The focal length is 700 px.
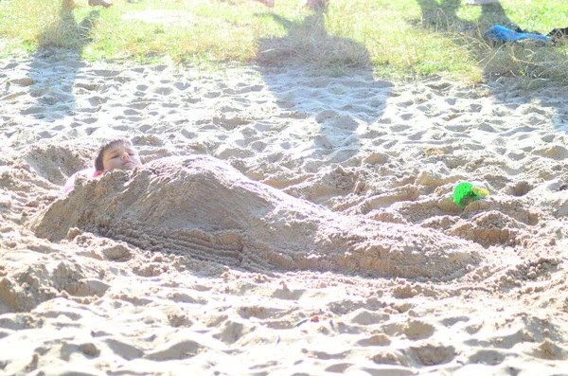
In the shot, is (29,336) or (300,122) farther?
(300,122)

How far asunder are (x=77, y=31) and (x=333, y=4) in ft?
13.9

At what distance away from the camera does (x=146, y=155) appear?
5.39 meters

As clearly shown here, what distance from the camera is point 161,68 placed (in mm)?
7914

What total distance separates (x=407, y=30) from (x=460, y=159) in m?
4.41

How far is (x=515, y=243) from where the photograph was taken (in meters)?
3.70

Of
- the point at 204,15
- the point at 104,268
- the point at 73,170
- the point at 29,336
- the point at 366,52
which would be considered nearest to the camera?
the point at 29,336

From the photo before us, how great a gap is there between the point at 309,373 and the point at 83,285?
3.50ft

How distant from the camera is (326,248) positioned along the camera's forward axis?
3449 mm

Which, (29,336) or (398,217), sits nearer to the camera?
(29,336)

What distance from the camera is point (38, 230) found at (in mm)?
3730

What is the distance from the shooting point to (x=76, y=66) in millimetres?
8031

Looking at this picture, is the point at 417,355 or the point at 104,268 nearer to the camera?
the point at 417,355

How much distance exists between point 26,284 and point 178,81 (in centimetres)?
497

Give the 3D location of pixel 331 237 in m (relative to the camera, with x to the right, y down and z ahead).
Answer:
(0.24, 0.24, 3.47)

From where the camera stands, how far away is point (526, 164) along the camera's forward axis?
497cm

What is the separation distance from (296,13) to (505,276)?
8166 mm

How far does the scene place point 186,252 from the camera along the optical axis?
3473 millimetres

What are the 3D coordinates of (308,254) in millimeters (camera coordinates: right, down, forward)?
(119, 325, 3432)

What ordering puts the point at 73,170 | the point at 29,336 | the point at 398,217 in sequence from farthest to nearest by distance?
the point at 73,170 > the point at 398,217 > the point at 29,336

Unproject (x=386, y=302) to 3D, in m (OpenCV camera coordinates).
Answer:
(0.42, 0.47, 2.88)

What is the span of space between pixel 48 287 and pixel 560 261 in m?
2.29

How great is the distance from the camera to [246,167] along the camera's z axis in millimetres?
5195
